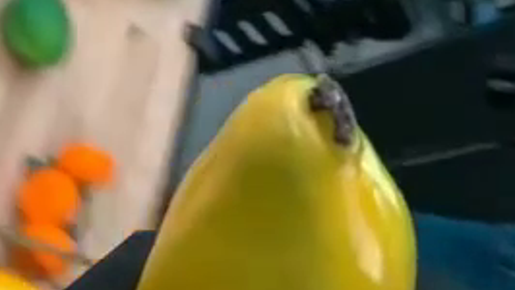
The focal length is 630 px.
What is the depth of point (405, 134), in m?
2.55
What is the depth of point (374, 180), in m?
0.07
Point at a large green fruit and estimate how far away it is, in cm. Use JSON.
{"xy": [37, 29], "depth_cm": 46.4}
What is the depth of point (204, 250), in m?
0.07
